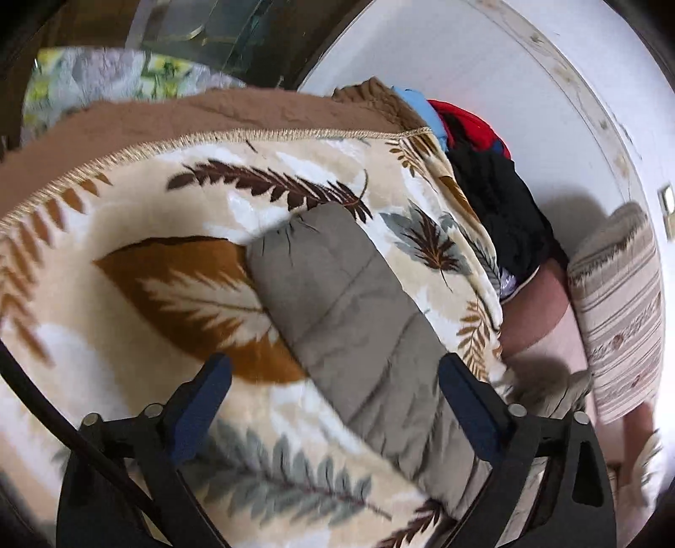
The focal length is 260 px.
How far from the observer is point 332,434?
168 millimetres

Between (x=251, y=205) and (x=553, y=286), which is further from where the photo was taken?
(x=553, y=286)

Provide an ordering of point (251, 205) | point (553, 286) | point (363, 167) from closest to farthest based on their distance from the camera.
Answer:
point (251, 205), point (363, 167), point (553, 286)

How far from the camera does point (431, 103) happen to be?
50.8cm

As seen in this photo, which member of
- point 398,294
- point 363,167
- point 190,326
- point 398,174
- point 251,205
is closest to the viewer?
point 190,326

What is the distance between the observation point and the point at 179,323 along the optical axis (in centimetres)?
13.4

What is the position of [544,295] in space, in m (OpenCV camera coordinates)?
(0.464, 0.030, 0.440)

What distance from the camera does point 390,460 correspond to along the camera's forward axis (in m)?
0.18

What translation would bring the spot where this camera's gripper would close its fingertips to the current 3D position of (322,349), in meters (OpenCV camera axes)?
(-0.010, 0.013, 0.049)

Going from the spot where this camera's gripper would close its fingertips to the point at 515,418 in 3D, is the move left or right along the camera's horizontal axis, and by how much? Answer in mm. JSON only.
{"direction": "right", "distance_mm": 57}

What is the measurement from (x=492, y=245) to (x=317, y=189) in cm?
36.0

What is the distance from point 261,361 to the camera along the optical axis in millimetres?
159

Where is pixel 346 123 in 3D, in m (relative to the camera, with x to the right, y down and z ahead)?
(0.016, -0.246, 0.348)

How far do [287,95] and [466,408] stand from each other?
0.40 m

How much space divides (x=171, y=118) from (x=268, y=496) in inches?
12.87

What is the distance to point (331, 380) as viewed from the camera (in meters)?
0.18

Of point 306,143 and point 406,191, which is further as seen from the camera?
point 406,191

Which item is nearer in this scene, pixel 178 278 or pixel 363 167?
pixel 178 278

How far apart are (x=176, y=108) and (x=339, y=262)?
238 mm

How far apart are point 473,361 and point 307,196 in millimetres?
333

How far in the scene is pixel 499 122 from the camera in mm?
498

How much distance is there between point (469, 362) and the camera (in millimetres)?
337

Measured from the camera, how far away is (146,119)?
160 millimetres

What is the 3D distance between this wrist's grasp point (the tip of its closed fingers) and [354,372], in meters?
0.07

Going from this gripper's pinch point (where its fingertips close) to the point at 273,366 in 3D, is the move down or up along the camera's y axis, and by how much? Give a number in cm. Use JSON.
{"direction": "down", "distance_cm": 2.1}

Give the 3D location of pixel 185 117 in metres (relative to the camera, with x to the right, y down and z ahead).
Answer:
(-0.152, -0.166, 0.190)

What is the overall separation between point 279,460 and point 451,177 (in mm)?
494
